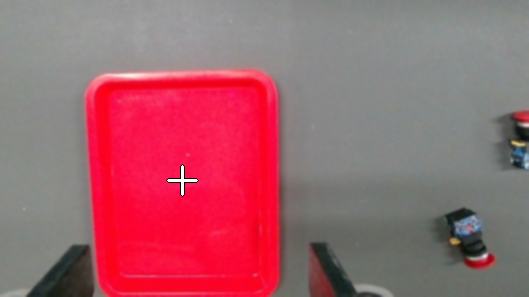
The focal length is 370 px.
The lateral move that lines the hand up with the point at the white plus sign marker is five centimetres left.
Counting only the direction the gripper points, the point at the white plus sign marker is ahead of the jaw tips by thirty-eight centimetres.
